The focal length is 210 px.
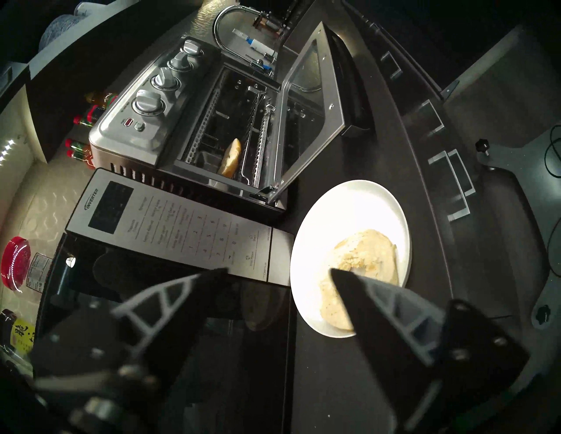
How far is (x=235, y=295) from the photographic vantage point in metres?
0.26

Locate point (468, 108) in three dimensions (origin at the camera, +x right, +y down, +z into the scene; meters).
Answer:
(0.978, -0.557, 0.901)

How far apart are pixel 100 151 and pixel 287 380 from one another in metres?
0.40

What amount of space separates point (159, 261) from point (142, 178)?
6.31 inches

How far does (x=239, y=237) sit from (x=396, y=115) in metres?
0.26

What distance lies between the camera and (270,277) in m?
0.30

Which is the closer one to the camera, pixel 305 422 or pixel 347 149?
pixel 305 422

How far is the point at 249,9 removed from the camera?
892mm

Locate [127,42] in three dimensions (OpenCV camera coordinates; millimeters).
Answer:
(-564, -648, 622)

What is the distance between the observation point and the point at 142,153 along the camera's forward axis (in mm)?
275

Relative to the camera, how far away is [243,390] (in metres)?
0.22

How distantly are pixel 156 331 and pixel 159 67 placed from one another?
457 millimetres

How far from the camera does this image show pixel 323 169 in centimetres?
36.7

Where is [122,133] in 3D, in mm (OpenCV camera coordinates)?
(-216, -114, 264)

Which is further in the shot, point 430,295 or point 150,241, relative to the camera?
point 150,241

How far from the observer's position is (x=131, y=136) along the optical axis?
269 millimetres

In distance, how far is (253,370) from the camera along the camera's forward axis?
23.6 centimetres

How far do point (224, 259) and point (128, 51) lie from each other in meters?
0.96

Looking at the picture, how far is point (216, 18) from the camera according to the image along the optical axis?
896 millimetres

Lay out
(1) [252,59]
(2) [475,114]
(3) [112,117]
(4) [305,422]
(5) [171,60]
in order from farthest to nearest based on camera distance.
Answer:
(1) [252,59] > (2) [475,114] > (5) [171,60] > (3) [112,117] > (4) [305,422]

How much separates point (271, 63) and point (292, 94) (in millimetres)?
898

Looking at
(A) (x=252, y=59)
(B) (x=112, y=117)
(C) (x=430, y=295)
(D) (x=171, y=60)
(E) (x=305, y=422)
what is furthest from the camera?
(A) (x=252, y=59)

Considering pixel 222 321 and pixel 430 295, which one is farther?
pixel 222 321
